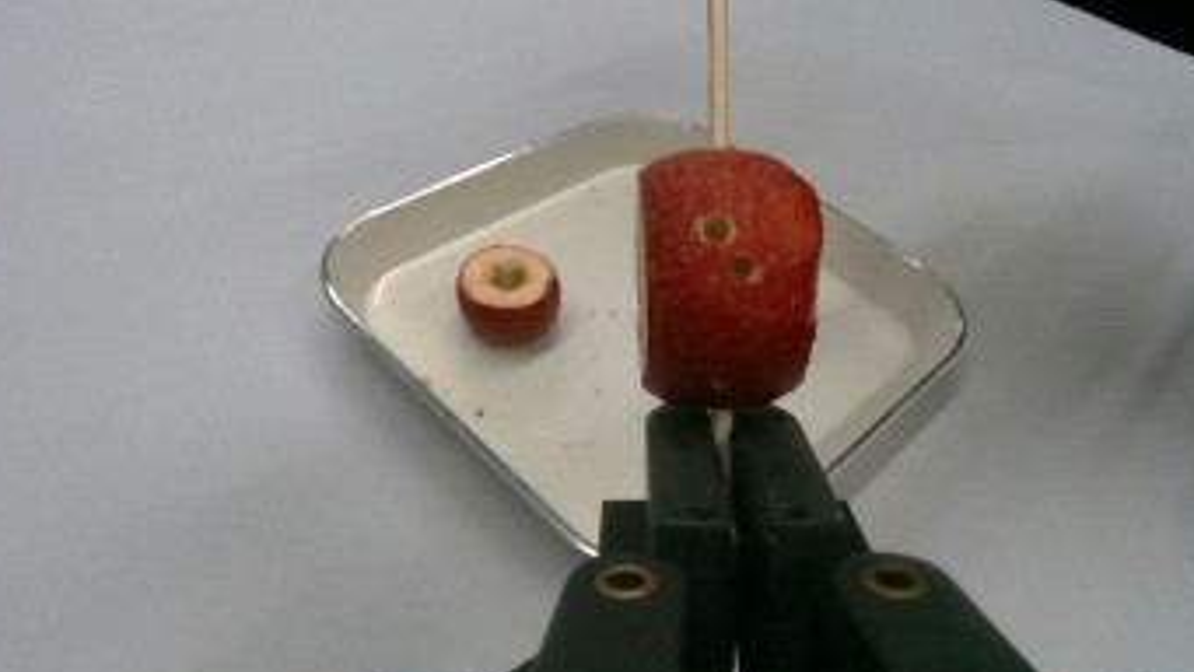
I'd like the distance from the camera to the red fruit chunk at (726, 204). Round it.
Approximately 3 inches
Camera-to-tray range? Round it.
Approximately 8 inches
